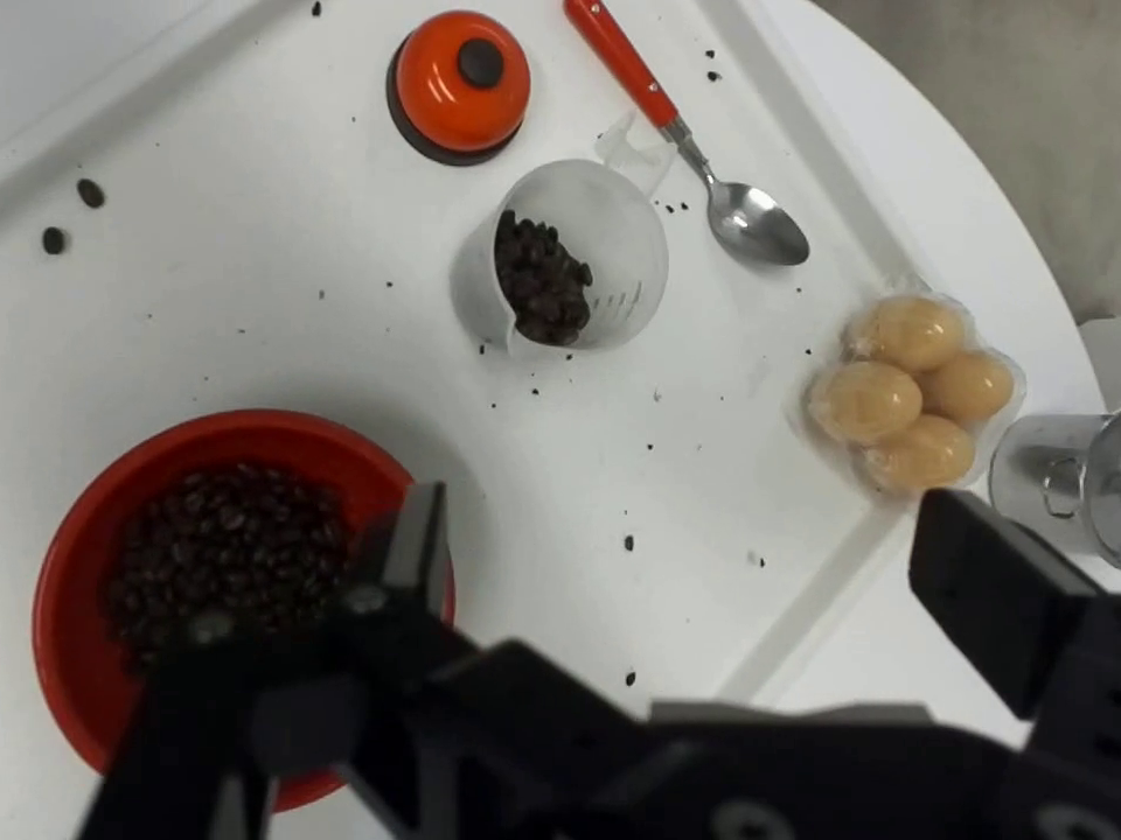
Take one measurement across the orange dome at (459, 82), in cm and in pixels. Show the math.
True span ~ 6.3 cm
Endpoints: (396, 82), (530, 82)
Span in pixels = 530 - 396 = 134 px
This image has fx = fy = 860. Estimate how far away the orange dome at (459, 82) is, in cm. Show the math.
Depth = focal length * true span / span in pixels = 860 * 6.3 / 134 = 40.4 cm
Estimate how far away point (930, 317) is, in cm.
46.6
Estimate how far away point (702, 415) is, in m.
0.47
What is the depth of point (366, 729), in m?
0.12
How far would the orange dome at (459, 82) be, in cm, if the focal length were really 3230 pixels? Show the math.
Depth = focal length * true span / span in pixels = 3230 * 6.3 / 134 = 151.9 cm
